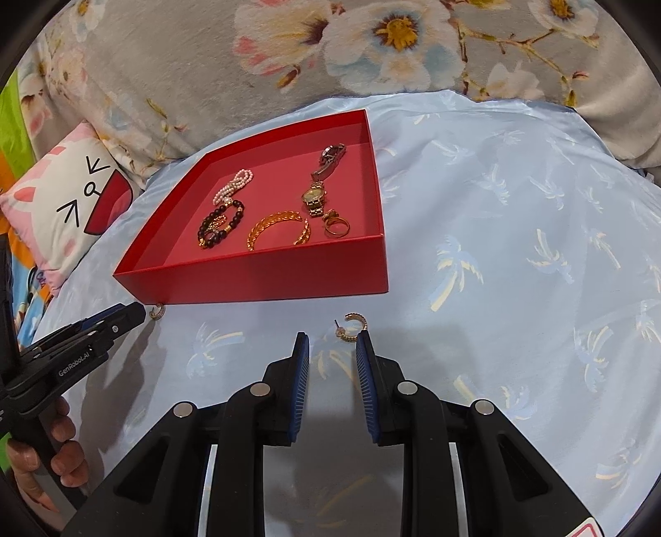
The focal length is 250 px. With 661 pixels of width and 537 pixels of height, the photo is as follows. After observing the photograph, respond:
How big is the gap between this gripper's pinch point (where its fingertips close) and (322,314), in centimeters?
3.4

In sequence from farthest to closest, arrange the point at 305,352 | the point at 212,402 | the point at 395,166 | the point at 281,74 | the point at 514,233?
the point at 281,74, the point at 395,166, the point at 514,233, the point at 212,402, the point at 305,352

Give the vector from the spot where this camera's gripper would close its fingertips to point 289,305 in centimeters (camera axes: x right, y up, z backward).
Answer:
(-3.0, 1.8, -4.1)

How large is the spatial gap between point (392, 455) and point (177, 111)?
0.609m

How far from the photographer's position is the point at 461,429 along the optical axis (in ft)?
0.203

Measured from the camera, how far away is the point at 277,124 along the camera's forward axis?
1.251 feet

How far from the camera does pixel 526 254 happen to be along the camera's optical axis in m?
0.148

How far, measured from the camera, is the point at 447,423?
0.212ft

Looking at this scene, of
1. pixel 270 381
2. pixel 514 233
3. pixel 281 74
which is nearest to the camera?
pixel 270 381

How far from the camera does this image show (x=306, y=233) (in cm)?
20.6

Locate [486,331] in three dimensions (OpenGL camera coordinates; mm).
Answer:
(89, -31, -125)

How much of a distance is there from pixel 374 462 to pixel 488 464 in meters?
0.071

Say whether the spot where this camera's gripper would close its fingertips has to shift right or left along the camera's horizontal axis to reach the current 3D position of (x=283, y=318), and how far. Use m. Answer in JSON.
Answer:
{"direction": "left", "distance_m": 0.033}

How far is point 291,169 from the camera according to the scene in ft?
0.977

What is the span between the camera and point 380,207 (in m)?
0.137

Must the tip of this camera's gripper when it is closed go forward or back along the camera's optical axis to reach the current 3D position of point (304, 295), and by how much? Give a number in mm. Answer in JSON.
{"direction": "forward", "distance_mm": 38}

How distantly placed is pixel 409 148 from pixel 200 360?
29.2 centimetres

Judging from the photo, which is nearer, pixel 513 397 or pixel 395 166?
pixel 513 397

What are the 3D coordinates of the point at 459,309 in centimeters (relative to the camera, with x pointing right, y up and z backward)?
(7.5, -1.9, -13.8)

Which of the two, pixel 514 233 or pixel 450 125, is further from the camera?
pixel 450 125

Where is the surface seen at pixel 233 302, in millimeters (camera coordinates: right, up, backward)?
(-74, -18, -182)

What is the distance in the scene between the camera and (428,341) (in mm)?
132

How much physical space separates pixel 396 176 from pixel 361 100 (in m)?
0.229

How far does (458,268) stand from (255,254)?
0.127 meters

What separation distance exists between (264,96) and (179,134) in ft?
0.711

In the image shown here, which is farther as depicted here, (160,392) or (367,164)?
(367,164)

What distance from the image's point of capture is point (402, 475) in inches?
3.53
